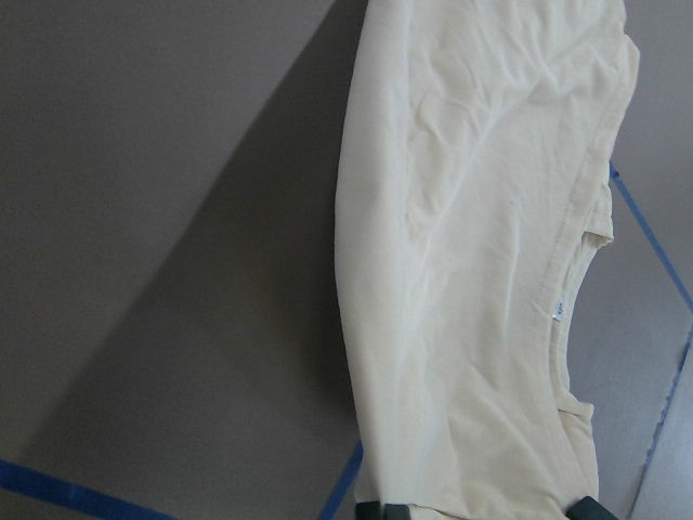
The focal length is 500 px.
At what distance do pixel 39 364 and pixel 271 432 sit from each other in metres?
0.118

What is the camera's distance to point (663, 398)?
55.9cm

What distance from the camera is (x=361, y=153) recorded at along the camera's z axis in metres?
0.251

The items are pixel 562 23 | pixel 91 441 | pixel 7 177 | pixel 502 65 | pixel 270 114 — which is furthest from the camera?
pixel 562 23

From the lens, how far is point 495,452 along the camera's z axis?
33.3cm

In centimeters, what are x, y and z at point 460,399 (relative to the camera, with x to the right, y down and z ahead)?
(7.5, 8.9, 33.1)

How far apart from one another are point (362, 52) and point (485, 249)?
15.8 centimetres

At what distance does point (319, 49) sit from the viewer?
0.272m

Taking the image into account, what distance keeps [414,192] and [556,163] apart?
16.4 centimetres

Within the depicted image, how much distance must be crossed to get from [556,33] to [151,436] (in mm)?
379

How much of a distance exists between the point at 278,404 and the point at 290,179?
12.1cm

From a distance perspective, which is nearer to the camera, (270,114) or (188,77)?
(188,77)

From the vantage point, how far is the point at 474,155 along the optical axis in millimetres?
338

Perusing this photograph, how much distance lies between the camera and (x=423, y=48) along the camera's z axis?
0.306m

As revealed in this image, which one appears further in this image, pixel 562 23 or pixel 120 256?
pixel 562 23

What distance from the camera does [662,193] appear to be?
523 mm

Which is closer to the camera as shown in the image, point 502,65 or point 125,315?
point 125,315

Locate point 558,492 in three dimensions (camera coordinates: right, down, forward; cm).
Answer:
(14.8, 16.1, 35.3)

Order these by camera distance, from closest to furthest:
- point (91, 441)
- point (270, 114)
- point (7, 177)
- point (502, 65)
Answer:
point (7, 177)
point (91, 441)
point (270, 114)
point (502, 65)

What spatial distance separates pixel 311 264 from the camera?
277 mm

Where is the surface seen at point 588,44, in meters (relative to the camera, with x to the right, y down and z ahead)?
(0.195, -0.176, 0.406)

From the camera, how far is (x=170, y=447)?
24.0 cm

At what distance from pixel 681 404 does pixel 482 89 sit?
49.0 cm
